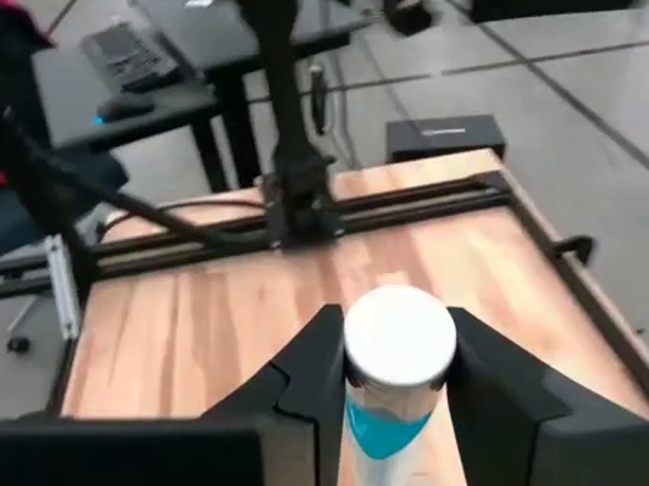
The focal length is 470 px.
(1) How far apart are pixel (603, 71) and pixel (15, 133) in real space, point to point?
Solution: Approximately 344.3 cm.
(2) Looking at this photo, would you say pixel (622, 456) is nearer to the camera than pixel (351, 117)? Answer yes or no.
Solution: Yes.
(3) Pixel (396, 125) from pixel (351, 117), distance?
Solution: Approximately 59.6 cm.
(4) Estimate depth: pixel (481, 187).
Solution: Approximately 84.6 cm.
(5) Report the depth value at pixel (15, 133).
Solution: Approximately 59.9 cm.
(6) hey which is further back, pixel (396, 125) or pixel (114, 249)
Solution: Pixel (396, 125).
